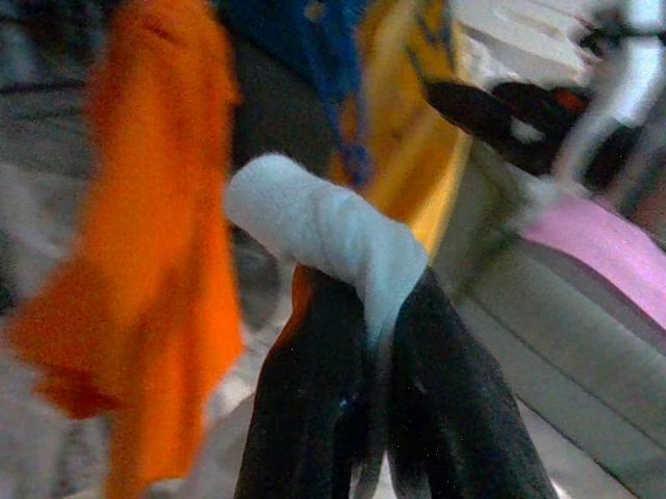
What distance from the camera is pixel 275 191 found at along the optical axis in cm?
8.2

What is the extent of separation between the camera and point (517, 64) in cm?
89.2

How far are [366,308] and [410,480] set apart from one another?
0.026 metres

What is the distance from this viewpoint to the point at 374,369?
0.065m

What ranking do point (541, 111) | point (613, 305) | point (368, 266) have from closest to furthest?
point (368, 266), point (541, 111), point (613, 305)

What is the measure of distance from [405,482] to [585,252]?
92.1 cm

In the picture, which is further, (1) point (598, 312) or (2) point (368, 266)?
(1) point (598, 312)

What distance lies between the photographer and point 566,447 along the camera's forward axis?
3.323ft

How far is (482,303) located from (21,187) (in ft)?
3.651

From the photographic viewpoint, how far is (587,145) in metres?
0.228

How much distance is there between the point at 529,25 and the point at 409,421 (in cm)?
100.1

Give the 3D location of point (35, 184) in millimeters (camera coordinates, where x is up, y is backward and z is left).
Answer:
(154, -1017, 734)

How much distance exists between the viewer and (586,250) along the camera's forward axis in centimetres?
84.7

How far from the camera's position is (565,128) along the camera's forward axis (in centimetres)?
23.9

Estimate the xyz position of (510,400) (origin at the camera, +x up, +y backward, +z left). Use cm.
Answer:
(-2.3, -6.2, -2.6)

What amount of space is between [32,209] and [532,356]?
1181 mm

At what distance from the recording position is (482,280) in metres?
0.909

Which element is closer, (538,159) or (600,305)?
(538,159)

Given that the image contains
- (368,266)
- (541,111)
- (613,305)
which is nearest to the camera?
(368,266)

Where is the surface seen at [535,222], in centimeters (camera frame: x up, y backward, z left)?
(4.9, -83.5, -39.7)

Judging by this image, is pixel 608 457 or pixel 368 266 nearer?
pixel 368 266

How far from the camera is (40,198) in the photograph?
99.3 cm

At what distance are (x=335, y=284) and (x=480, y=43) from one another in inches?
36.59
